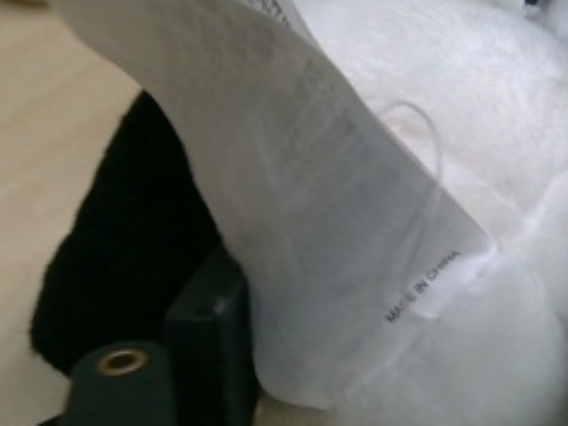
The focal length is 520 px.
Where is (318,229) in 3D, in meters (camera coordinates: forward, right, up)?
(0.073, 0.005, -0.002)

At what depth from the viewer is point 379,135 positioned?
2.66 inches

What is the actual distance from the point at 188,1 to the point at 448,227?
45 mm

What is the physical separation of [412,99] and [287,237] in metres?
0.030

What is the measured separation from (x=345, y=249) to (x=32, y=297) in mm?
149

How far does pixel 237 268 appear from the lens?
0.274ft

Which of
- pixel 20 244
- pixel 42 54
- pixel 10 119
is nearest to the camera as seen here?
pixel 20 244

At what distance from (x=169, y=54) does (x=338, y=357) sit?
0.158 ft

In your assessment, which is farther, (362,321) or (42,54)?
(42,54)

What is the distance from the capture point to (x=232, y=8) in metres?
0.066

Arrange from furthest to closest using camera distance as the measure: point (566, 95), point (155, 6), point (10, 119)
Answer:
point (10, 119)
point (566, 95)
point (155, 6)

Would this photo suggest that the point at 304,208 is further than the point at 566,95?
No

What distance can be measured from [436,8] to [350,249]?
4.8 centimetres

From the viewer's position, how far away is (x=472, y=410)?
0.073 meters

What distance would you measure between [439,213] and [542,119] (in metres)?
0.039

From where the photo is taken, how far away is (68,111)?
23.9 centimetres

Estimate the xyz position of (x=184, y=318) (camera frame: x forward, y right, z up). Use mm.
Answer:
(71, -13, -14)

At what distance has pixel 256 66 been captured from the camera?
0.225 ft

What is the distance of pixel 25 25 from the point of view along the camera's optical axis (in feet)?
0.870

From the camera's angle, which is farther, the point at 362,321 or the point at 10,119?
the point at 10,119

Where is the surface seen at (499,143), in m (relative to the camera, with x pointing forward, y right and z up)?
(0.079, 0.034, 0.011)

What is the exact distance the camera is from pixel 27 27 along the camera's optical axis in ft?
0.867

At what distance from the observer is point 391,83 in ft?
0.271
